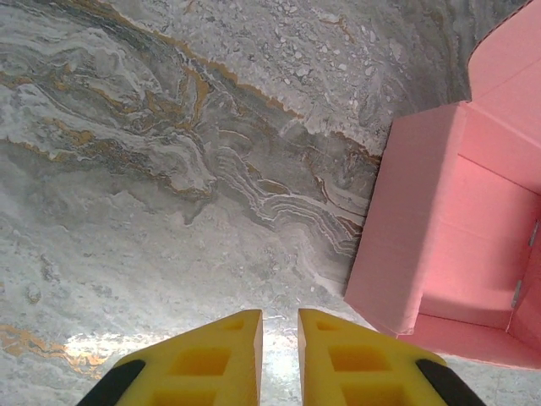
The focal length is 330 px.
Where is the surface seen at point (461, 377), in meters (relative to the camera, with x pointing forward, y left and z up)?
(0.226, -0.129, -0.120)

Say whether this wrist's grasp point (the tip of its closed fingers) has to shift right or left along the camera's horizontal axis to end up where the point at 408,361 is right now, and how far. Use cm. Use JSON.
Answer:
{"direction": "right", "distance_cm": 2.4}

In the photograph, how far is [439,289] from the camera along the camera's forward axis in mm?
204

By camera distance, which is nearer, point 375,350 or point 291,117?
point 375,350

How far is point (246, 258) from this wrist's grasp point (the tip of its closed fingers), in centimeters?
6.5

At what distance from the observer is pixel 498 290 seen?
0.23m

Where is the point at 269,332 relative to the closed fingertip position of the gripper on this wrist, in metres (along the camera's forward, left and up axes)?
(0.071, 0.004, -0.029)

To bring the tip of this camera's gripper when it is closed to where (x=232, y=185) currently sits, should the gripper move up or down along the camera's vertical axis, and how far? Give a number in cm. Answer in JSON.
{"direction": "up", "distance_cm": 4.3}

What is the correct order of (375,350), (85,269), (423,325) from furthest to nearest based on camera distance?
1. (423,325)
2. (85,269)
3. (375,350)

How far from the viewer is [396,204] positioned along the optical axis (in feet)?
0.52

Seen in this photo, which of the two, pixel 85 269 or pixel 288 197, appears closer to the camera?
pixel 85 269

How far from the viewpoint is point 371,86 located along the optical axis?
0.559 feet

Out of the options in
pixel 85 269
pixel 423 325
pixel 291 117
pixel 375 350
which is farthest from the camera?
pixel 423 325

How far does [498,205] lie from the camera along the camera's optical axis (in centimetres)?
21.6

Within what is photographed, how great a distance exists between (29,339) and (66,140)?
0.08 meters

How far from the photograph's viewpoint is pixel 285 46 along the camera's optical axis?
15.0 cm

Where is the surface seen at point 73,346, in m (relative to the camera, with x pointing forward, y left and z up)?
(0.131, 0.081, -0.057)

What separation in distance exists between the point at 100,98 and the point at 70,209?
0.04 meters

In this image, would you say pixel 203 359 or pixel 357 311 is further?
pixel 357 311

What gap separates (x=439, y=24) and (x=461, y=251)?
0.443 ft

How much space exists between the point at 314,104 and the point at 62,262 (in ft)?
0.42

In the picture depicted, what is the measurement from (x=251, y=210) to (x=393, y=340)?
0.09 meters

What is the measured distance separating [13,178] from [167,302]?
75 millimetres

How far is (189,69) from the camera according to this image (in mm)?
136

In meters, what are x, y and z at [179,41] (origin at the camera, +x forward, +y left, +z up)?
(0.133, 0.038, 0.065)

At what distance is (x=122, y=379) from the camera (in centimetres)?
5.8

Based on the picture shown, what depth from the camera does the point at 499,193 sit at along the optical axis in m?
0.21
